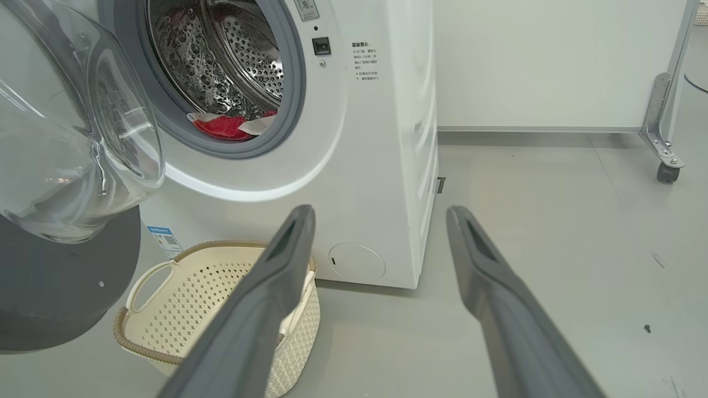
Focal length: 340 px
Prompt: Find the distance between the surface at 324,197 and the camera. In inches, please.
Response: 21.7 in.

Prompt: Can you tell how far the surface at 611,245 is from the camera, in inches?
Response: 26.6 in.

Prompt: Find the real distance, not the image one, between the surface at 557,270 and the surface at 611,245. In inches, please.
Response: 5.7 in.

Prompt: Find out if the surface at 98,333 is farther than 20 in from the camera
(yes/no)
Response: Yes.

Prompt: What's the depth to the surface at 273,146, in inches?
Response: 21.4 in.

